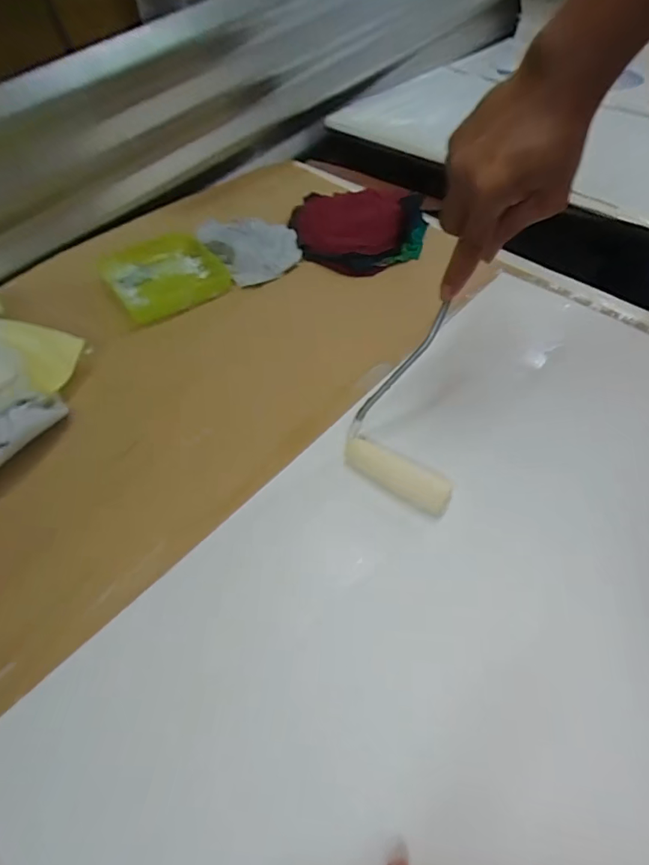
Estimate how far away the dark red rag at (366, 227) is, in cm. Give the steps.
Opposite edges: (296, 238), (427, 227)
True size ~ 18.6 cm
Apparent size = sqrt((427 - 296)**2 + (238 - 227)**2) = 131 px
Focal length ~ 450 px
Distance = focal length * true size / apparent size = 450 * 18.6 / 131 = 63.9 cm
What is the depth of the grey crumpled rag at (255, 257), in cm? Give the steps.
Opposite edges: (198, 239), (295, 233)
True size ~ 13.3 cm
Apparent size = sqrt((295 - 198)**2 + (239 - 233)**2) = 97 px
Distance = focal length * true size / apparent size = 450 * 13.3 / 97 = 61.7 cm
